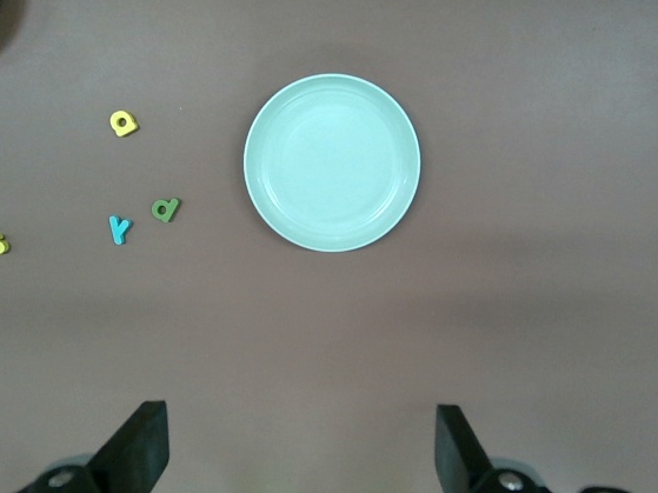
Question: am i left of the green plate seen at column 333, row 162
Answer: yes

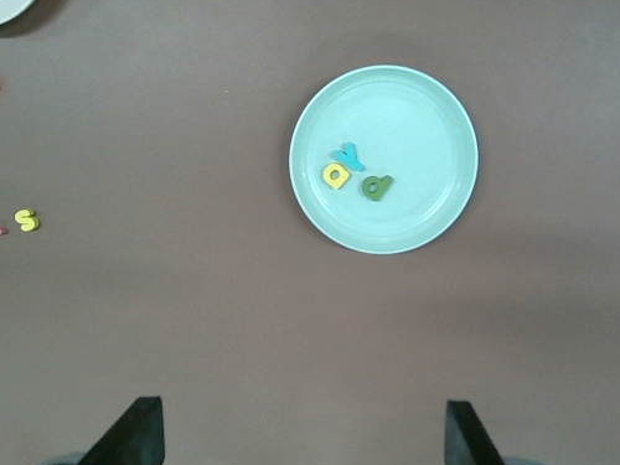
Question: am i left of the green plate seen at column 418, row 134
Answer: yes

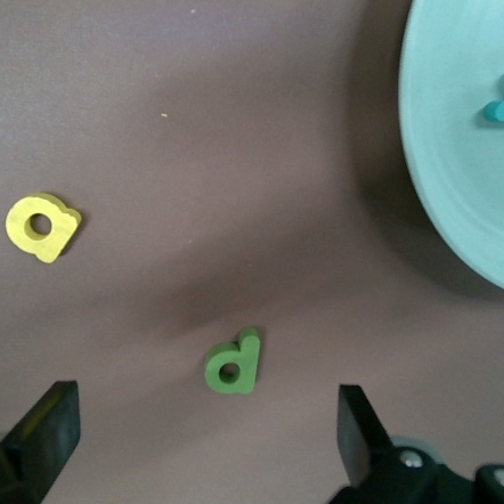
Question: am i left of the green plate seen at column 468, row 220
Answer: yes

